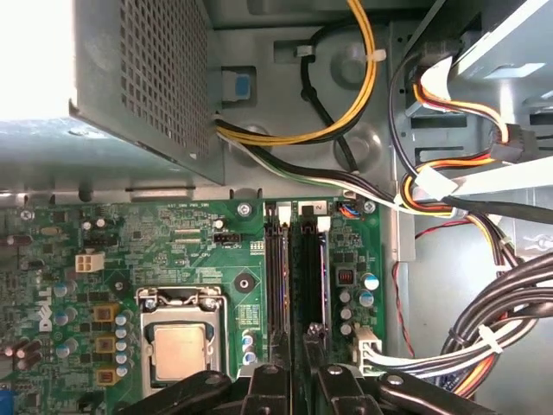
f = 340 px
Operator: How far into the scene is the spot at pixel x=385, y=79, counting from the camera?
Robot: around 20.7 cm
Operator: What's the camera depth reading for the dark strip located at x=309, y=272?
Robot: around 17.5 cm
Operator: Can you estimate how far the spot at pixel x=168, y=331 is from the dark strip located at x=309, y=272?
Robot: around 8.9 cm
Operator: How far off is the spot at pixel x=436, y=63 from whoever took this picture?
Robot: around 14.3 cm
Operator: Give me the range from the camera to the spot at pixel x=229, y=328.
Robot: around 20.0 cm
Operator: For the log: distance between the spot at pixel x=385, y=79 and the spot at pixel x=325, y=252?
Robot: around 11.3 cm
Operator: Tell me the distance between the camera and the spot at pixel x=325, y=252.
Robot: around 17.8 cm
